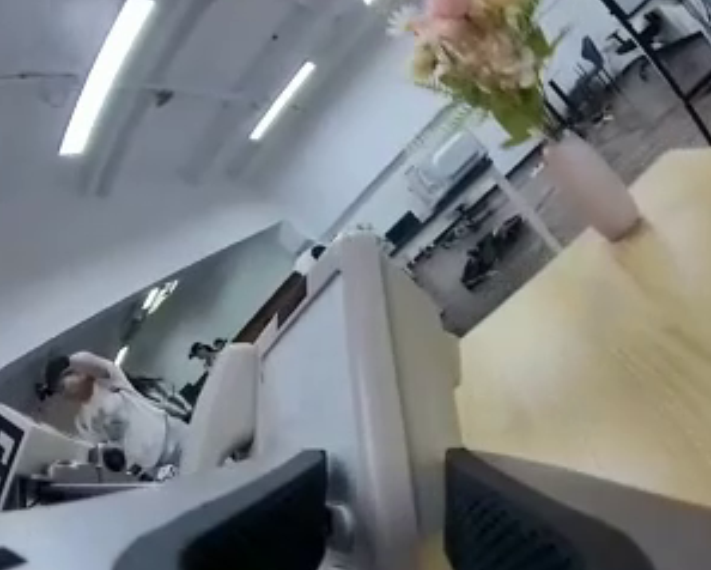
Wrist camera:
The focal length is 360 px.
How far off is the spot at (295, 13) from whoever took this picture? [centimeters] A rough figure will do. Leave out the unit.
411
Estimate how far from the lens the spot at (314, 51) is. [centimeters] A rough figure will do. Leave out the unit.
488
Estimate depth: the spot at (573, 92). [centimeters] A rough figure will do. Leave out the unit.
445
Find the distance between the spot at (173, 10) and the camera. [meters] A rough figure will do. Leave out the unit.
2.71
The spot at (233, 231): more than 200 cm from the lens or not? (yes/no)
yes
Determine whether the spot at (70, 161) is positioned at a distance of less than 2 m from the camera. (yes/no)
no
